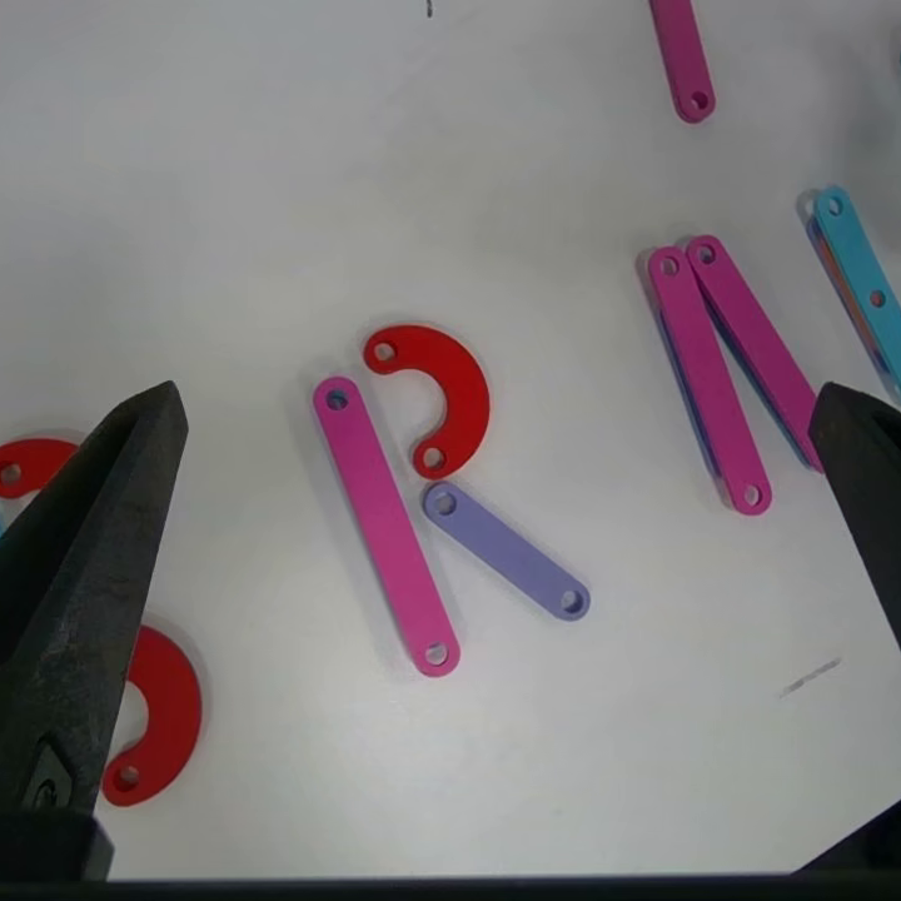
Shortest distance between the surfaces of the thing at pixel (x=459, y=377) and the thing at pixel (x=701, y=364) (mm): 89
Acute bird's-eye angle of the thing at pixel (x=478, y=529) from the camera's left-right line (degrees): 37
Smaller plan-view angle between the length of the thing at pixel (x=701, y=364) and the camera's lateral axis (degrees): 70
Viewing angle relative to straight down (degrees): 13
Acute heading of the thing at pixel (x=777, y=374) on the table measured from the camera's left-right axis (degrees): 58
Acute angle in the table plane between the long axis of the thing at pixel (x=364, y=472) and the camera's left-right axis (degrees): 68
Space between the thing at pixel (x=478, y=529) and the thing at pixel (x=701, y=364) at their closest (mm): 79
